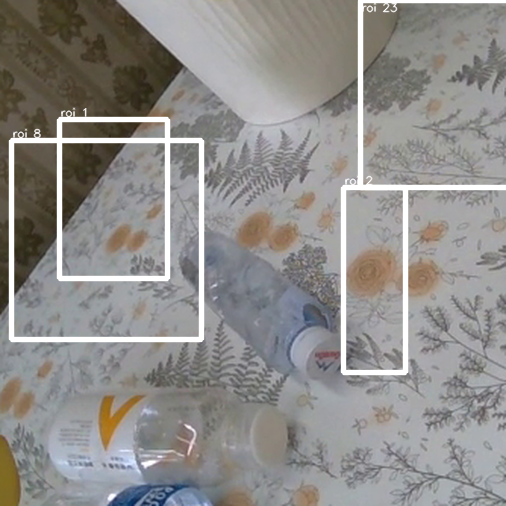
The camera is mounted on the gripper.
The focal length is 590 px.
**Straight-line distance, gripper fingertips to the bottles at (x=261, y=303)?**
Roughly 33 cm.

